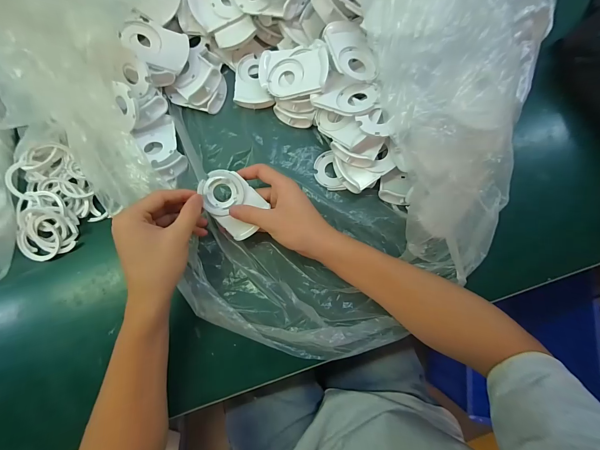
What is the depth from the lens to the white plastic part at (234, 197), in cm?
32.2
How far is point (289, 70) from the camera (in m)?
0.351
